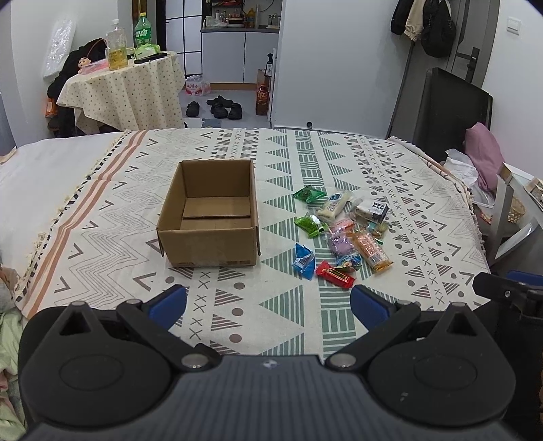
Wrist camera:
Question: Distance of the spot at (333, 89) from the lens (cm)? Leave out the unit.
Answer: 156.7

Question: What's farther from the viewpoint: the patterned cloth at (102, 237) or the spot at (130, 100)?
Answer: spot at (130, 100)

Question: Where along the depth axis is the red pack at (335, 274), counting from the camera (cm)? Leave out the unit.
Answer: 41.8

Question: The open box at (209, 217) — depth (cm)? Leave out the unit.
Answer: 50.1

Question: Please report how much more distance separates the camera from the spot at (271, 119) than from the spot at (102, 317). Report lengths in cm. Leave out the unit.
Answer: 173.0

